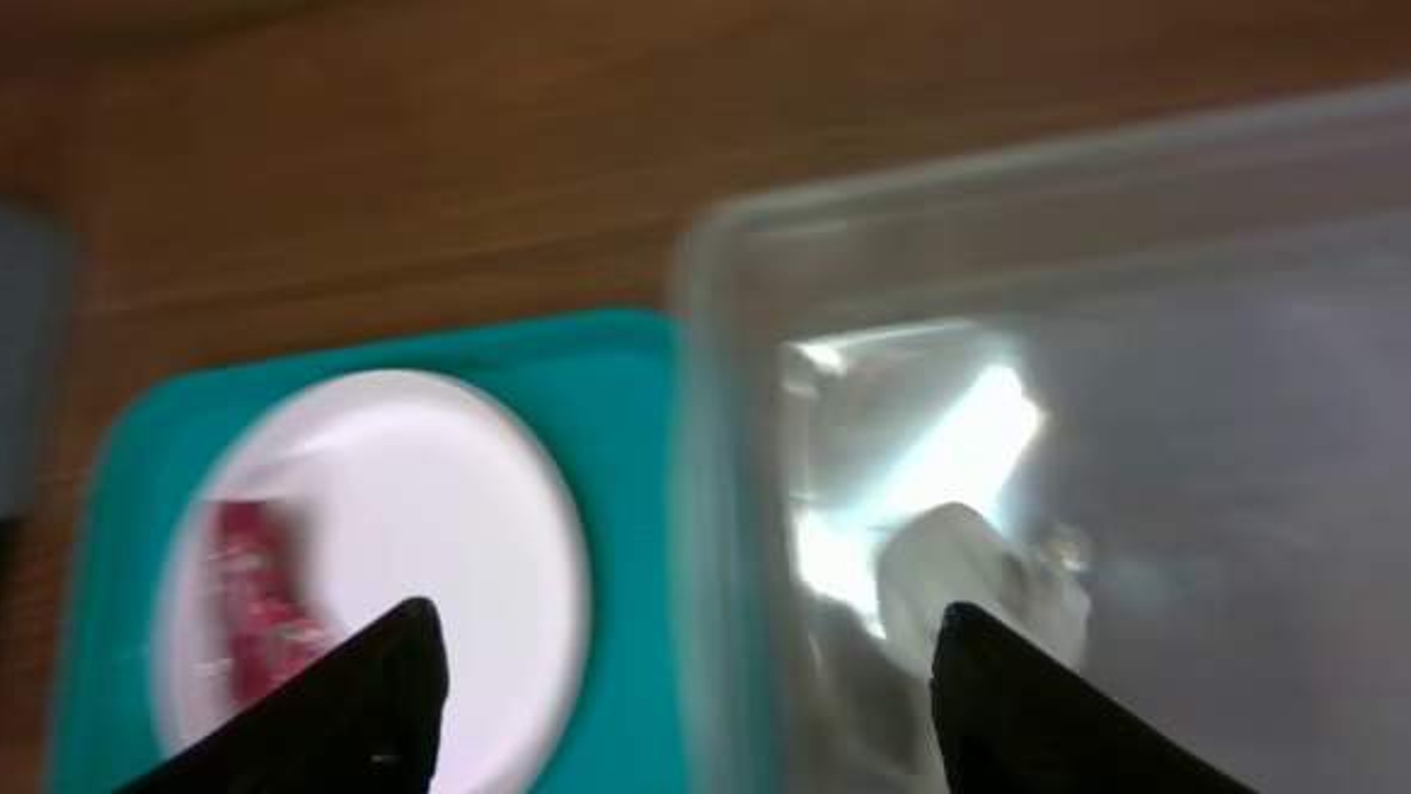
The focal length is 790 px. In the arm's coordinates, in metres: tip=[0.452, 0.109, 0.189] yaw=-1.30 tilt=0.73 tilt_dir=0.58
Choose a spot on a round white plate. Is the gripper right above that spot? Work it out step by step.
Round white plate: pixel (419, 480)
Where the gripper would land: (827, 592)
Offset right in the image ≈ -0.163 m
Offset up in the image ≈ 0.040 m
Image right, in the arm's axes = (cos(yaw), sin(yaw)) = (cos(-1.30), sin(-1.30)) = (0.267, -0.964)
Image up, in the arm's axes = (-sin(yaw), cos(yaw)) = (0.964, 0.267)
Move = offset right × image right + offset up × image up = -0.163 × (0.267, -0.964) + 0.040 × (0.964, 0.267) = (-0.005, 0.168) m
Goal = tip + move = (0.452, 0.109) + (-0.005, 0.168) = (0.447, 0.277) m
Distance to move = √((-0.005)² + 0.168²) = 0.168 m
Lined up (within 0.02 m)? 0.168 ≥ 0.02, so no
